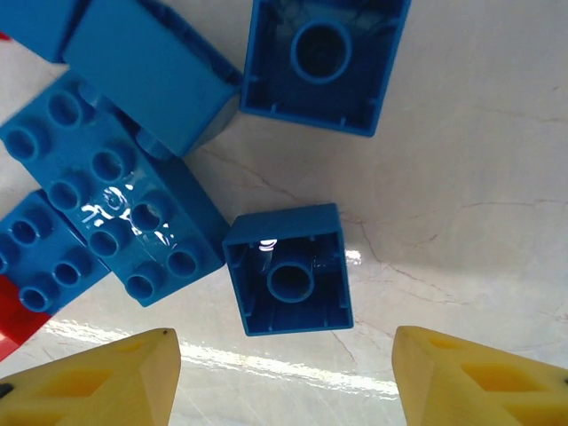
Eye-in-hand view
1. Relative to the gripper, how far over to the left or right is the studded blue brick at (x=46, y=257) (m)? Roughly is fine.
Left: 0.07 m.
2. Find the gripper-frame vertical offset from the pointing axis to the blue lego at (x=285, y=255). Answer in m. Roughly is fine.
Up: 0.02 m.
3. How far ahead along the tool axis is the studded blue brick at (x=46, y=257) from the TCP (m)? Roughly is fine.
~0.02 m.
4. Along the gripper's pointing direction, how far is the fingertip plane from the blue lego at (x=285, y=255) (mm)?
~13 mm.
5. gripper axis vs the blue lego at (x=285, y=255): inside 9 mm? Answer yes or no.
No.
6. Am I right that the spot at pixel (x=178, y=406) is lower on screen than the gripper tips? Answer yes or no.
Yes.
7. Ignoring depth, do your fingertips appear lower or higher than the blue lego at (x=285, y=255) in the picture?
Lower.
